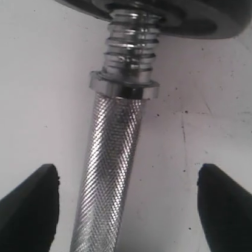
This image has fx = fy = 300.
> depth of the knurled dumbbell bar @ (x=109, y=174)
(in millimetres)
About 132 mm.
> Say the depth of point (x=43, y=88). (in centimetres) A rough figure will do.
23 cm from the camera.
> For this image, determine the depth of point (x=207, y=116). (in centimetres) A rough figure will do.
I'd estimate 16 cm.
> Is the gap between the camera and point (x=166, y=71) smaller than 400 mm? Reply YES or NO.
YES
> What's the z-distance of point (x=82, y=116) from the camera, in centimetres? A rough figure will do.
Its depth is about 21 cm.
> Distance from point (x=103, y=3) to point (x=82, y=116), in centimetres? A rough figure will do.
About 11 cm, straight-line.
